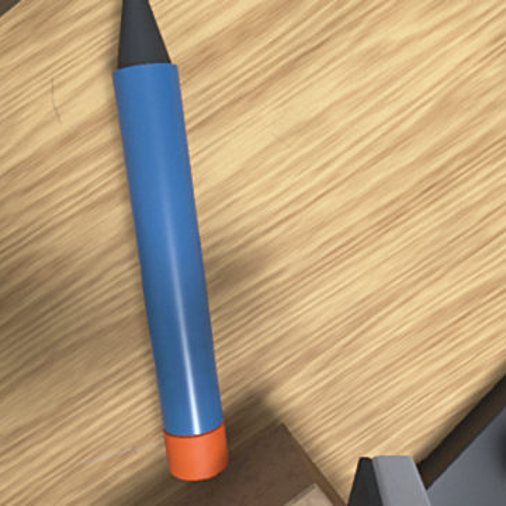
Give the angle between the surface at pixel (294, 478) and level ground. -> About 90°
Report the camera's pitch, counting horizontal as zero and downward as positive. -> About 77°
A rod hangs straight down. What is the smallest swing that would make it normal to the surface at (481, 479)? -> About 0°
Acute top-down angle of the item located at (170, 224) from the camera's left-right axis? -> About 83°
